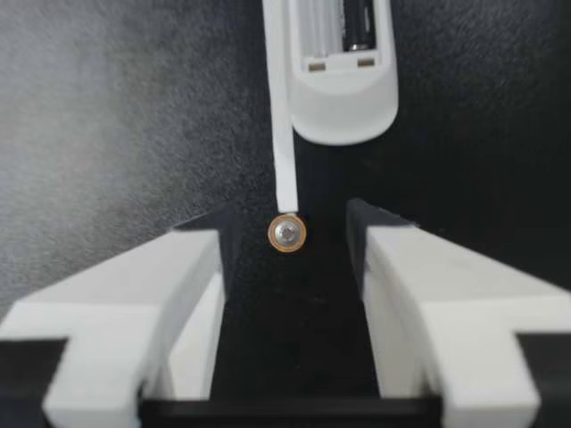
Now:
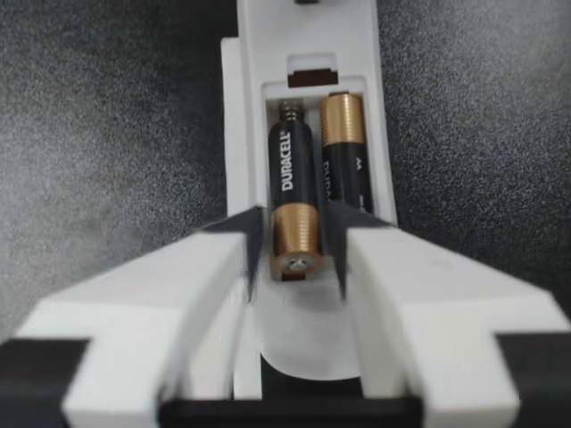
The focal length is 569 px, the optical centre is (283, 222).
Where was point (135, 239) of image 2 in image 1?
[196, 49]
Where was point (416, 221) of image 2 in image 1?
[408, 28]
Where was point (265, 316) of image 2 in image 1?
[297, 97]
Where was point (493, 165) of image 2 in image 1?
out of view
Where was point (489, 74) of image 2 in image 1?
out of view
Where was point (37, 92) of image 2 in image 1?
out of view
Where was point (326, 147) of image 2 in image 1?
out of view
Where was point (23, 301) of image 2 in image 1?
[118, 98]
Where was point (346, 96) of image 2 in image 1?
out of view
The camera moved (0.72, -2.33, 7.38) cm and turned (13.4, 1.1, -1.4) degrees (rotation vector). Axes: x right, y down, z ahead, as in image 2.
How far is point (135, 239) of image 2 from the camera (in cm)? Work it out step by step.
Match in image 1: (196, 49)
Lens distortion: small
Without the rotation = (196, 49) rotated by (-13.4, -1.1, 1.4) degrees = (191, 185)
Disparity in x = 191 - 135 = 56 px
Pixels from centre = 191 - 283 = -92 px
Depth = (focal length * move right - pixels from centre * move ahead) / disparity = (569 * 0.72 - (-92) * 7.38) / 56 = (409.68 - (-678.96)) / 56 = 1088.64 / 56 = 19.4 cm
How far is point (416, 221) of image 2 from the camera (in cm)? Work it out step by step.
Match in image 1: (408, 28)
Lens distortion: small
Without the rotation = (408, 28) rotated by (-13.4, -1.1, 1.4) degrees = (394, 171)
Disparity in y = 171 - 221 = -50 px
Pixels from centre = 171 - 222 = -51 px
Depth = (focal length * move down - pixels from centre * move ahead) / disparity = (569 * (-2.33) - (-51) * 7.38) / (-50) = (-1325.77 - (-376.38)) / (-50) = -949.39 / (-50) = 19.0 cm
